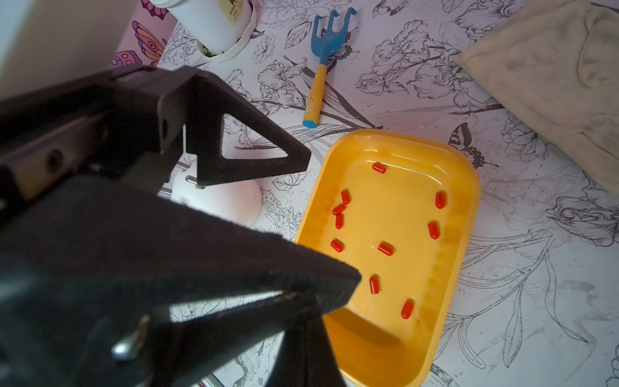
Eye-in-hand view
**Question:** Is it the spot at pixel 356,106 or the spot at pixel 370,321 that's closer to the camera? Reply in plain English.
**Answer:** The spot at pixel 370,321 is the nearer one.

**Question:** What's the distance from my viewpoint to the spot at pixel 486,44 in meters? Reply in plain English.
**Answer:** 0.291 meters from the camera.

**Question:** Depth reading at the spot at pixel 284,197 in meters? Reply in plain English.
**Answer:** It's about 0.364 meters away.

